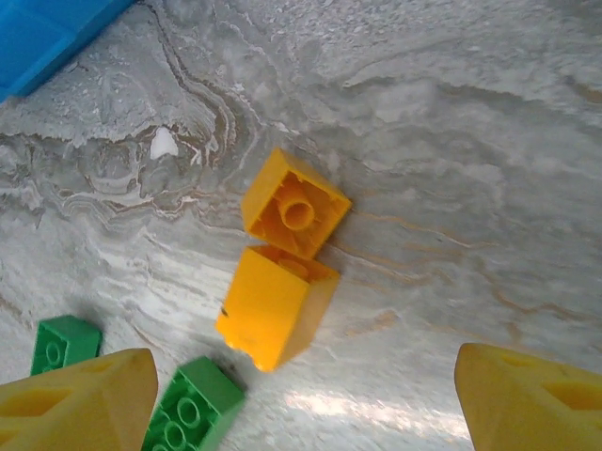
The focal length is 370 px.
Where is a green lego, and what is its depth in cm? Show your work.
Pixel: (199, 406)
Edge pixels: (163, 398), (226, 431)
Apparent span = sqrt((226 - 163)^2 + (431 - 398)^2) = 71 px
Physical span: about 3.5 cm
Depth = focal length * physical span / apparent span = 370 * 3.5 / 71 = 18.2 cm
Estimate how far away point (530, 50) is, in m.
0.128
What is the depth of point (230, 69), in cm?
18.6
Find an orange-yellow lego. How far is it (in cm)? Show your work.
Pixel: (278, 296)
Edge pixels: (254, 362), (294, 257)
Apparent span = sqrt((294 - 254)^2 + (362 - 257)^2) = 112 px
Physical span: about 4.4 cm
Depth = focal length * physical span / apparent span = 370 * 4.4 / 112 = 14.5 cm
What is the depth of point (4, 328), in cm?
28.3
